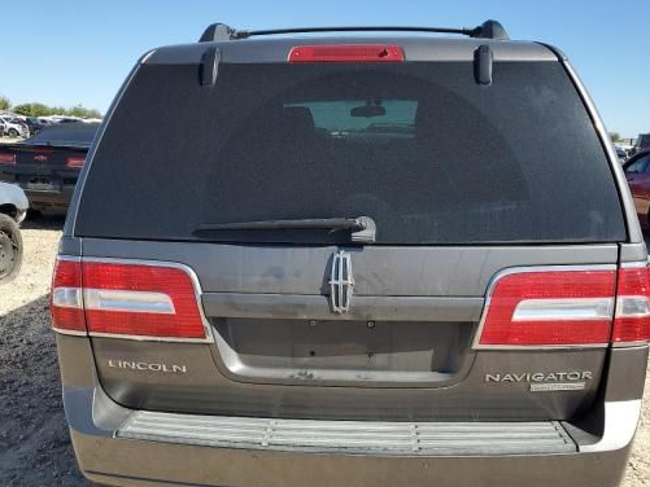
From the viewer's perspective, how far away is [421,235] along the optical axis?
1907 mm

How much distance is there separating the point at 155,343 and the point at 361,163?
3.07 feet

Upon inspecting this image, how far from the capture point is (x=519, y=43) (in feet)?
6.99

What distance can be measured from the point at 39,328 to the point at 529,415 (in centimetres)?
450

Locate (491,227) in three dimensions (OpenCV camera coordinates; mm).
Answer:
(537, -52, 1906)

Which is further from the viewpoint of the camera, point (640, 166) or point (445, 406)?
point (640, 166)

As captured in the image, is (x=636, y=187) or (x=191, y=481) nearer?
(x=191, y=481)

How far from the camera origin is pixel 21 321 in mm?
5350

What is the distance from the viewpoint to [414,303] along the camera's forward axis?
74.7 inches

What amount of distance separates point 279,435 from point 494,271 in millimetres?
898

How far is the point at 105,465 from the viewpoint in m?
2.06

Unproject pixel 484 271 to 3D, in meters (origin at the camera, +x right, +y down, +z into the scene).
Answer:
(0.51, 0.09, 1.88)

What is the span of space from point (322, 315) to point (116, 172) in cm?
87

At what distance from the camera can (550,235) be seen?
6.22 feet

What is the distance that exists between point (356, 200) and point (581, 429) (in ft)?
3.60

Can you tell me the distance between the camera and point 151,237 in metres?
1.99

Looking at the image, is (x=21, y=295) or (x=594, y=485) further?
(x=21, y=295)

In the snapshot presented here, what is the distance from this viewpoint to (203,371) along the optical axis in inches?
79.7

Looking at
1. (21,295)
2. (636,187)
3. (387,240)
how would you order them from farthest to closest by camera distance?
(636,187) > (21,295) > (387,240)

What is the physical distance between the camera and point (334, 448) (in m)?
1.91

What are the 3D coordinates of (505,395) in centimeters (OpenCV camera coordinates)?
(61, 52, 197)

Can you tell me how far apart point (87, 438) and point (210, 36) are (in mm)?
1822

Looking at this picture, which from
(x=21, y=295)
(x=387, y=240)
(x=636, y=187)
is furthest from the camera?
(x=636, y=187)
